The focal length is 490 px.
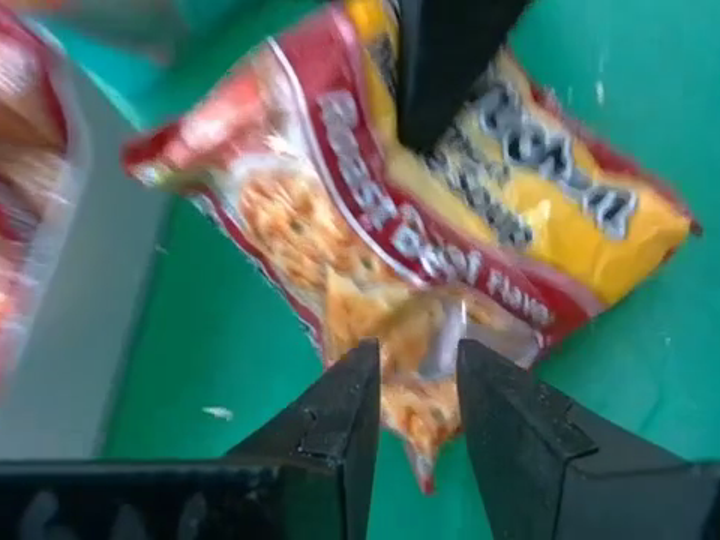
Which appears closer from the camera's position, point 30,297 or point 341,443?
point 341,443

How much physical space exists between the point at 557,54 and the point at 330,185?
151 mm

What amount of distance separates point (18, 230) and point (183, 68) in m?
0.15

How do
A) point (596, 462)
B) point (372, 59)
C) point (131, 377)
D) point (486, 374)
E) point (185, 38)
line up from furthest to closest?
1. point (185, 38)
2. point (131, 377)
3. point (372, 59)
4. point (486, 374)
5. point (596, 462)

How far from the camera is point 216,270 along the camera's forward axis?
0.22 metres

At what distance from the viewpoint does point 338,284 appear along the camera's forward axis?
4.73 inches

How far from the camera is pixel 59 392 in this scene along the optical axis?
0.599 ft

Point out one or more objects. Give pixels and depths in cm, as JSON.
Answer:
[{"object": "red packet", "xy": [414, 209], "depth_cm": 11.5}]

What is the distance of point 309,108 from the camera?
112 mm

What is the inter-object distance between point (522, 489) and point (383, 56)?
3.73 inches

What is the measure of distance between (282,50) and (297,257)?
0.05 meters

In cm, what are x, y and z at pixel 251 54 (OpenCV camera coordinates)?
(-6.1, -12.1, 27.5)

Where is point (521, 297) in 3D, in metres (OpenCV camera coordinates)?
(0.039, 0.007, 0.117)

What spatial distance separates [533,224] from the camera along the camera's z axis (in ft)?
0.39

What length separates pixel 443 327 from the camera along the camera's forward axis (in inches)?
4.74

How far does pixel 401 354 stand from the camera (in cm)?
12.2

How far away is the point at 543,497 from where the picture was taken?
0.06m

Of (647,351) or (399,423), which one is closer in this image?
(399,423)
